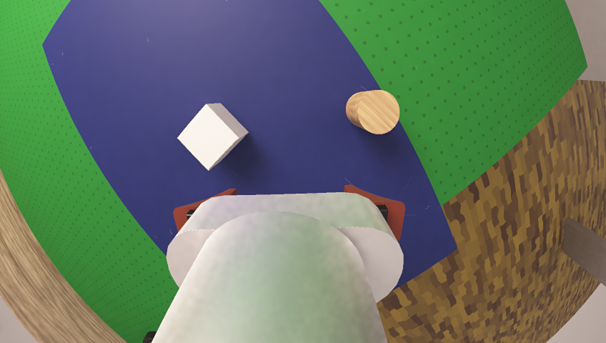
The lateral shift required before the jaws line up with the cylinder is 0.065 meters right.
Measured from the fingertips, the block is 0.101 meters away.
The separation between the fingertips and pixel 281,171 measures 0.110 meters.
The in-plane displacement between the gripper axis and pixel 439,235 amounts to 0.190 meters right and 0.111 meters down.
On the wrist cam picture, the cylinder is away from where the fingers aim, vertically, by 0.048 meters up.
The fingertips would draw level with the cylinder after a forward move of 0.056 meters.
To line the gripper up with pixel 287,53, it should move 0.007 meters left and 0.101 meters up.
